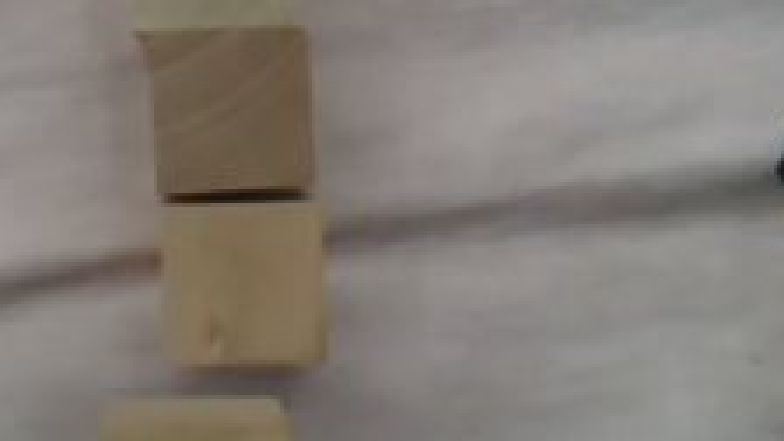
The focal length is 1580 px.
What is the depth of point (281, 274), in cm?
29.1
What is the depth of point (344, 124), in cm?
31.8
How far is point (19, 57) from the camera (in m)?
0.318
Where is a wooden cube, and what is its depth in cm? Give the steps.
Pixel: (246, 250)
Endpoints: (243, 204), (243, 365)
Apparent span = 365 - 204 = 161 px
Actual span ≈ 3.0 cm
Depth = focal length × actual span / apparent span = 1580 × 3.0 / 161 = 29.4 cm
